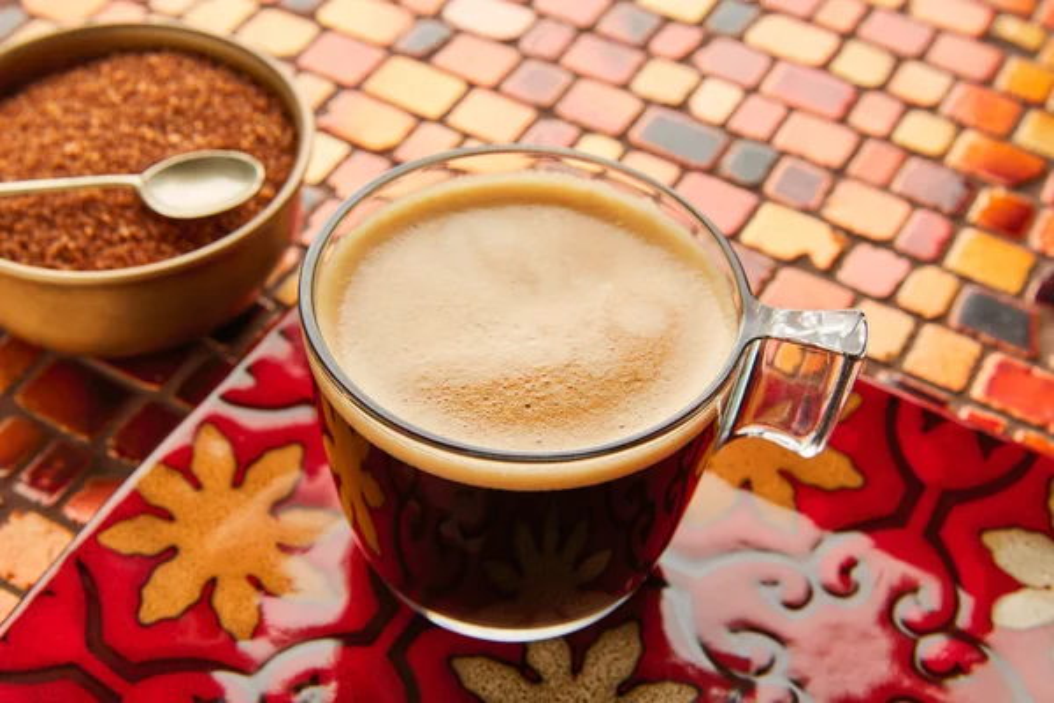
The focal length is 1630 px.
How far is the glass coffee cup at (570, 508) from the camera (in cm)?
30.6
